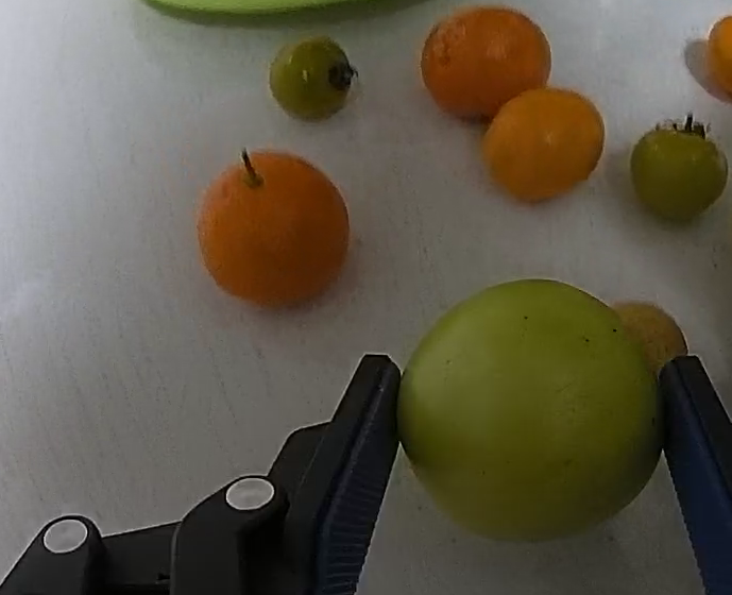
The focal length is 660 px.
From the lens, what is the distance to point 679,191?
0.171 meters

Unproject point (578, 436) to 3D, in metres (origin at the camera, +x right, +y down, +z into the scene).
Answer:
(0.031, 0.022, 0.095)

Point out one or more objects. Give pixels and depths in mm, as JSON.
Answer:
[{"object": "large green apple", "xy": [532, 410], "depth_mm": 97}]

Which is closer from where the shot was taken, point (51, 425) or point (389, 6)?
point (51, 425)

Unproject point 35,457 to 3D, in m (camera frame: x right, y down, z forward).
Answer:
(-0.098, 0.048, 0.170)

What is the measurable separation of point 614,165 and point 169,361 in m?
0.152

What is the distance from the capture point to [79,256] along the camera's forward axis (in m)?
0.205

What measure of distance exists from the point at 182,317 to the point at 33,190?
0.304 feet

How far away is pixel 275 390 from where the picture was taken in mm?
173

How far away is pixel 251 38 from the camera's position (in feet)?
0.843

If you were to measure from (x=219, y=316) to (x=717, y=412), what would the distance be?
0.139 metres

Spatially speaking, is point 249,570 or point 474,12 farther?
point 474,12

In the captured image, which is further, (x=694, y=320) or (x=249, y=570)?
(x=694, y=320)

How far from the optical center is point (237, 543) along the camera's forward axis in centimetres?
7.5

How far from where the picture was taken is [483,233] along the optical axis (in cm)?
19.2

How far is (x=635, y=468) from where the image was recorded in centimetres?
9.8

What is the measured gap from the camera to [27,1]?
30.6cm

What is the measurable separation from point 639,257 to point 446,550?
0.101m
